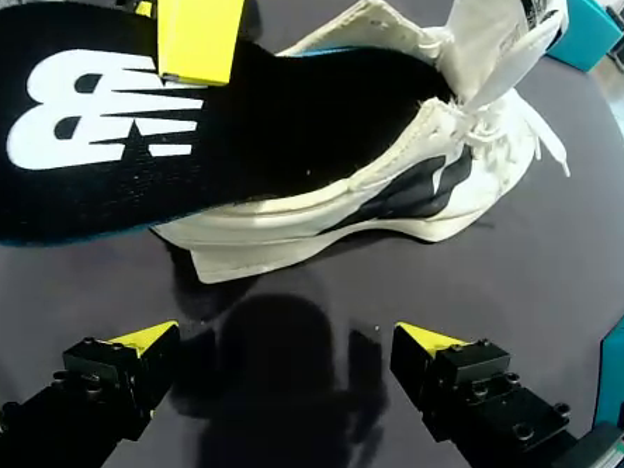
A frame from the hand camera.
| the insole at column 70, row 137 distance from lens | 4.0cm |
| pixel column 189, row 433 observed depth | 15.0cm |
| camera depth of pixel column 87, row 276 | 16.6cm |
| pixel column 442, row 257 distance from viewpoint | 19.7cm |
